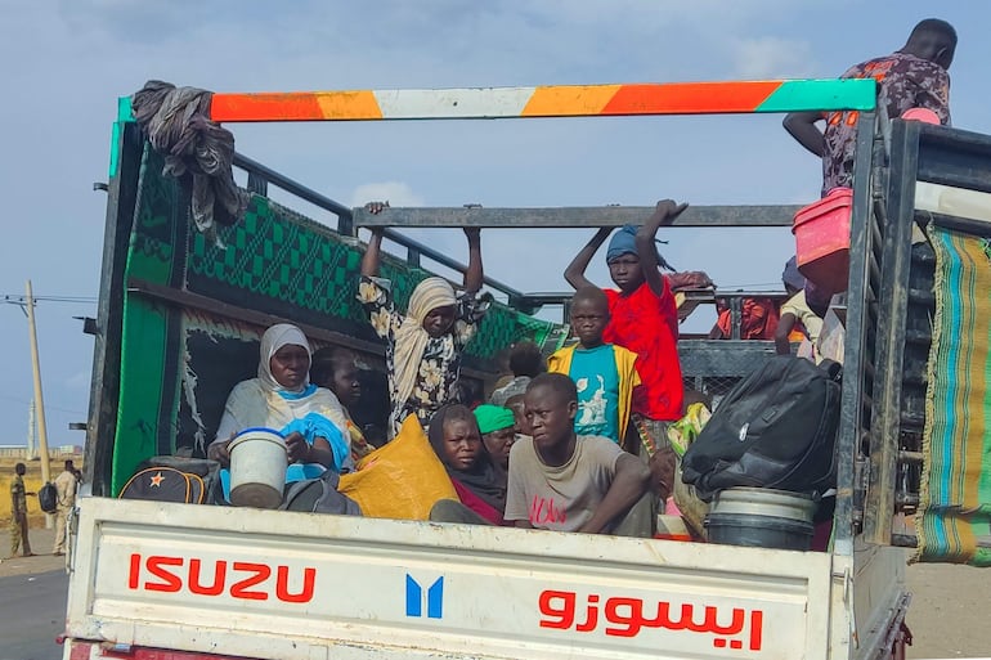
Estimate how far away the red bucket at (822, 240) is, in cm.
297.1
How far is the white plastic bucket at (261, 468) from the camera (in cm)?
305.3
